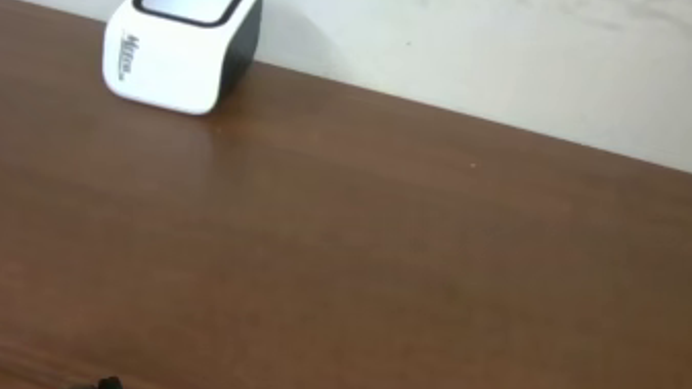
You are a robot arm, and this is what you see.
sensor-to-spot at pixel column 607, row 353 distance: 0.367 m
measured depth of the spot at pixel column 672, row 111: 0.576 m
larger camera distance the spot at pixel column 496, row 371 or the spot at pixel column 273, row 5: the spot at pixel column 273, row 5
sensor-to-spot at pixel column 195, row 142 distance: 0.504 m
farther item, the spot at pixel column 586, row 93 vs the spot at pixel column 478, row 299: the spot at pixel column 586, row 93
distance between the spot at pixel column 496, row 371 and the spot at pixel column 607, row 353: 0.074 m
line length the spot at pixel column 195, row 142 to the spot at pixel column 478, row 299: 0.240 m
